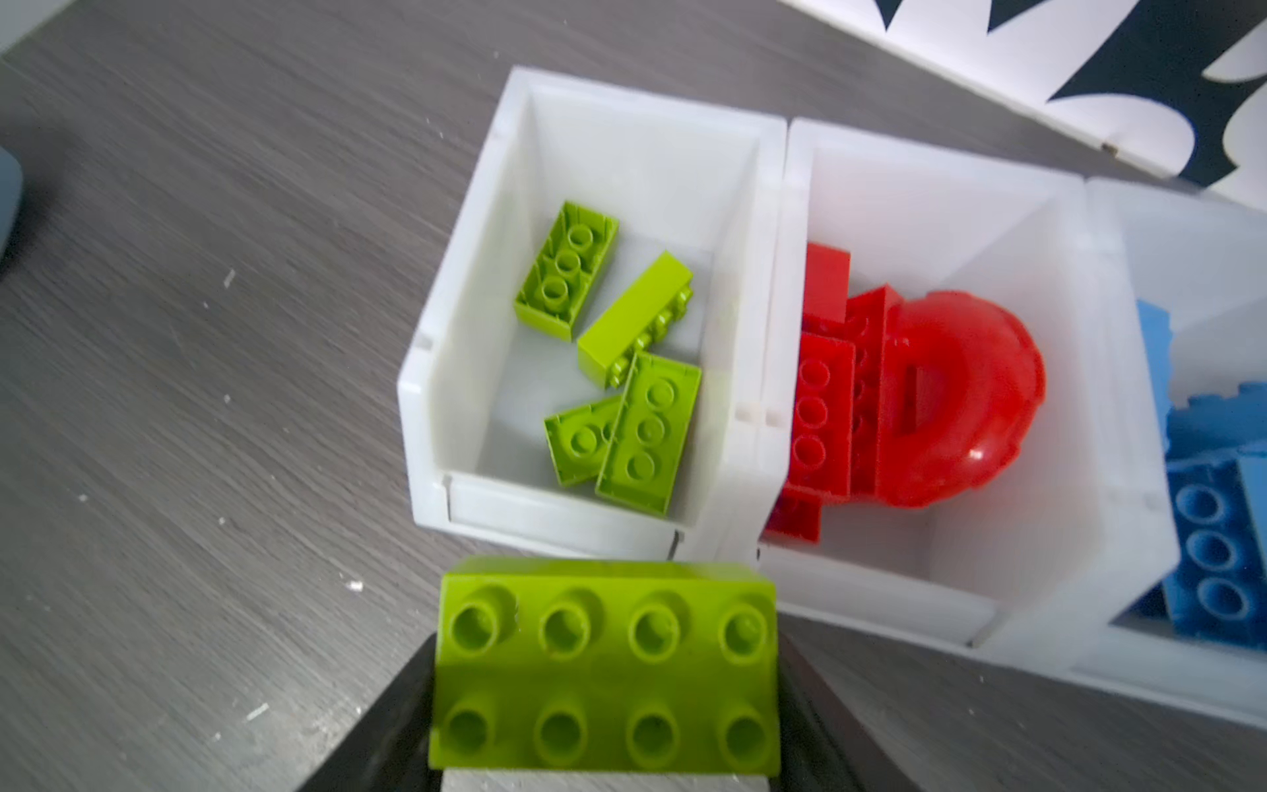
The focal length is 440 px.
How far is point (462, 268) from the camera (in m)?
0.16
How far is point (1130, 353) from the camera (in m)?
0.16
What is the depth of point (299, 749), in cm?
18.5
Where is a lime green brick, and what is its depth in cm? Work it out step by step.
Location: (604, 664)
Edge pixels: (436, 661), (776, 669)
Size in pixels = √((776 − 436)² + (669 − 661)²) = 340 px
Real size ≈ 5.9 cm
Depth = focal length × real size / size in pixels = 440 × 5.9 / 340 = 7.6 cm
